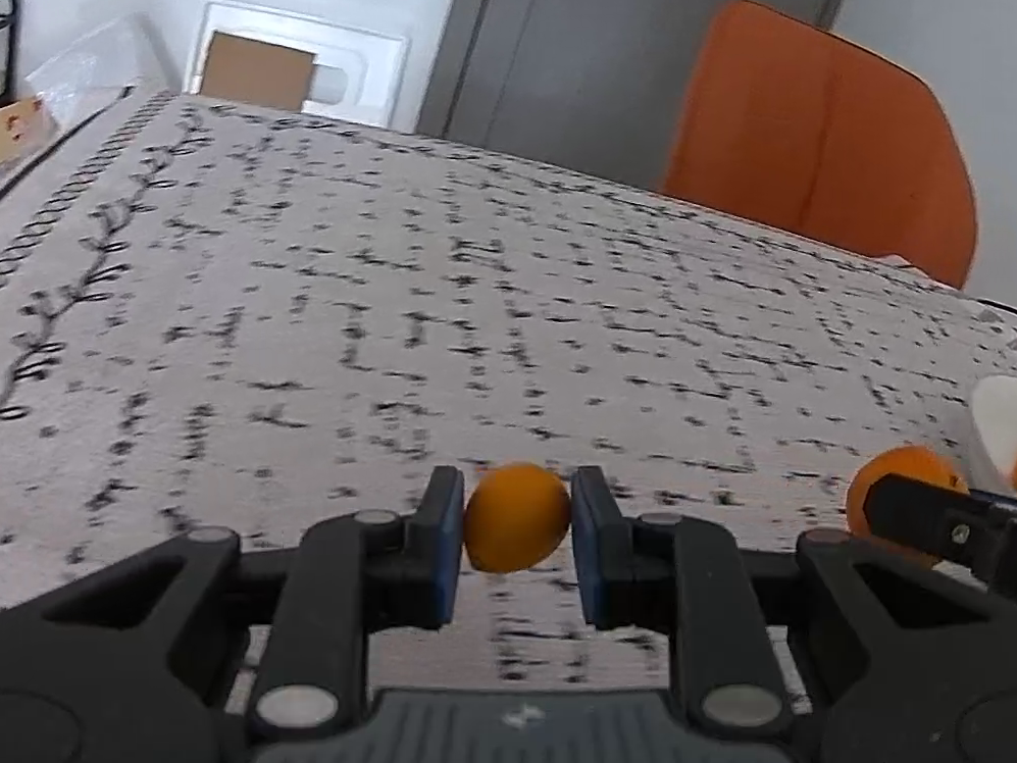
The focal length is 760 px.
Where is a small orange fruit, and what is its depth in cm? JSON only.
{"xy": [519, 509], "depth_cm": 12.8}
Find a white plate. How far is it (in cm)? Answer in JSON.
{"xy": [1013, 413], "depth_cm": 34.4}
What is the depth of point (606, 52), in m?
1.65
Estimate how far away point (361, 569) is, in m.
0.09
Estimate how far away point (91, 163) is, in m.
0.32
